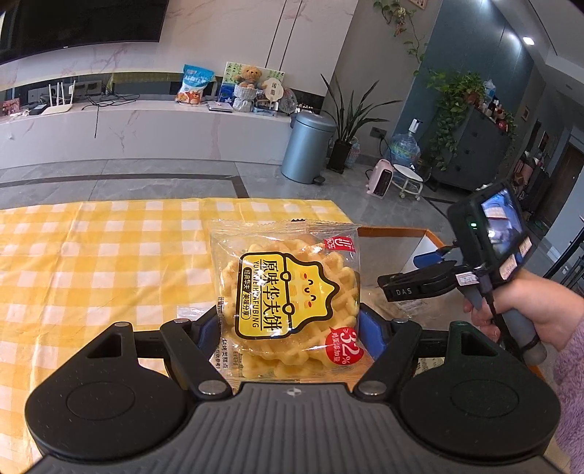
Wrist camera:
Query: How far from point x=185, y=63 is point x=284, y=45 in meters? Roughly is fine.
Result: I get 0.6 m.
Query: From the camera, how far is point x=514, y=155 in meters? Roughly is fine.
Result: Maybe 3.0 m.
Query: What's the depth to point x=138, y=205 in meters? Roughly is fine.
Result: The depth is 0.4 m.
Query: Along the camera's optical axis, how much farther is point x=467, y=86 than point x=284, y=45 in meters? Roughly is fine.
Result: 0.4 m, approximately.
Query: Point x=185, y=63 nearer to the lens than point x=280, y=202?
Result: no
